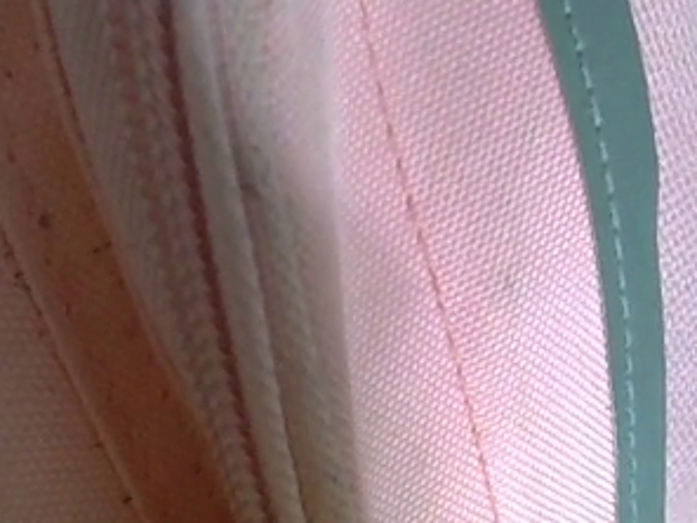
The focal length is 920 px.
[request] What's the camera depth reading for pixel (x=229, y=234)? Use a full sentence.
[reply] Pixel (x=229, y=234) is at a depth of 6.3 cm.
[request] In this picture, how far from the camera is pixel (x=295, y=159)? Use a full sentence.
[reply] The distance between the camera and pixel (x=295, y=159) comes out to 6.5 cm.
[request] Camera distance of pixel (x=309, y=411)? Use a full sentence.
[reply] Pixel (x=309, y=411) lies at roughly 6.6 cm from the camera.
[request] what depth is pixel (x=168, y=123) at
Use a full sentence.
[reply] Relative to the camera, pixel (x=168, y=123) sits at a depth of 6.1 cm.
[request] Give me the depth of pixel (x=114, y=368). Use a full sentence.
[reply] The range from the camera to pixel (x=114, y=368) is 7.2 cm.
